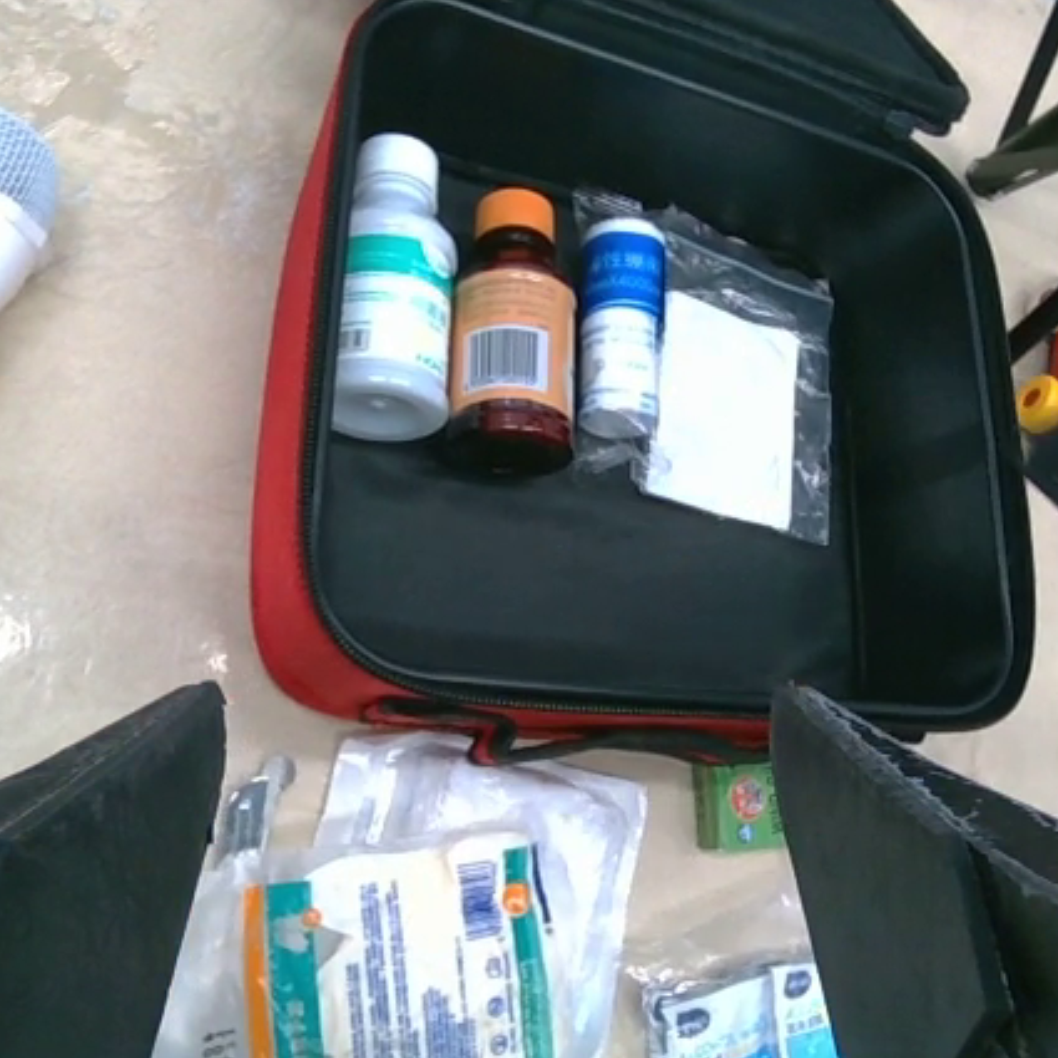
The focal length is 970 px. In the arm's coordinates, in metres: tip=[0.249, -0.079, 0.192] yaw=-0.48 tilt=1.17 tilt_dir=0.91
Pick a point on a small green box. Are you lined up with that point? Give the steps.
Small green box: at (735, 797)
Spot straight below the gripper: (299, 769)
Gap right in the image ≈ 0.153 m
Gap up in the image ≈ -0.008 m
Image right, in the arm's axes = (cos(yaw), sin(yaw)) = (cos(-0.48), sin(-0.48)) = (0.887, -0.462)
Image up, in the arm's axes = (-sin(yaw), cos(yaw)) = (0.462, 0.887)
Move = gap right × image right + gap up × image up = 0.153 × (0.887, -0.462) + (-0.008) × (0.462, 0.887) = (0.132, -0.078) m
New position = tip + move = (0.249, -0.079) + (0.132, -0.078) = (0.381, -0.157) m
Length of the move = √(0.132² + (-0.078)²) = 0.153 m
Lined up (within 0.02 m)? 0.153 ≥ 0.02, so no
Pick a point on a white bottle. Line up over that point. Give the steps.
White bottle: at (392, 384)
Spot straight below the gripper: (299, 769)
Gap right in the image ≈ 0.011 m
Gap up in the image ≈ 0.113 m
Image right, in the arm's axes = (cos(yaw), sin(yaw)) = (cos(-0.48), sin(-0.48)) = (0.887, -0.462)
Image up, in the arm's axes = (-sin(yaw), cos(yaw)) = (0.462, 0.887)
Move = gap right × image right + gap up × image up = 0.011 × (0.887, -0.462) + 0.113 × (0.462, 0.887) = (0.062, 0.095) m
New position = tip + move = (0.249, -0.079) + (0.062, 0.095) = (0.311, 0.016) m
Length of the move = √(0.062² + 0.095²) = 0.113 m
Lined up before the move (within 0.02 m)? 0.113 ≥ 0.02, so no
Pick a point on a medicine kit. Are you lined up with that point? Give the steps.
Medicine kit: at (740, 85)
Spot straight below the gripper: (299, 769)
Gap right in the image ≈ 0.124 m
Gap up in the image ≈ 0.236 m
Image right, in the arm's axes = (cos(yaw), sin(yaw)) = (cos(-0.48), sin(-0.48)) = (0.887, -0.462)
Image up, in the arm's axes = (-sin(yaw), cos(yaw)) = (0.462, 0.887)
Move = gap right × image right + gap up × image up = 0.124 × (0.887, -0.462) + 0.236 × (0.462, 0.887) = (0.219, 0.152) m
New position = tip + move = (0.249, -0.079) + (0.219, 0.152) = (0.468, 0.073) m
Length of the move = √(0.219² + 0.152²) = 0.267 m
Lined up (within 0.02 m)? 0.267 ≥ 0.02, so no
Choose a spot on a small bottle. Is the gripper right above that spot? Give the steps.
Small bottle: at (514, 347)
Spot straight below the gripper: (299, 769)
Gap right in the image ≈ 0.051 m
Gap up in the image ≈ 0.132 m
Image right, in the arm's axes = (cos(yaw), sin(yaw)) = (cos(-0.48), sin(-0.48)) = (0.887, -0.462)
Image up, in the arm's axes = (-sin(yaw), cos(yaw)) = (0.462, 0.887)
Move = gap right × image right + gap up × image up = 0.051 × (0.887, -0.462) + 0.132 × (0.462, 0.887) = (0.106, 0.094) m
New position = tip + move = (0.249, -0.079) + (0.106, 0.094) = (0.355, 0.015) m
Length of the move = √(0.106² + 0.094²) = 0.142 m
Lined up (within 0.02 m)? 0.142 ≥ 0.02, so no
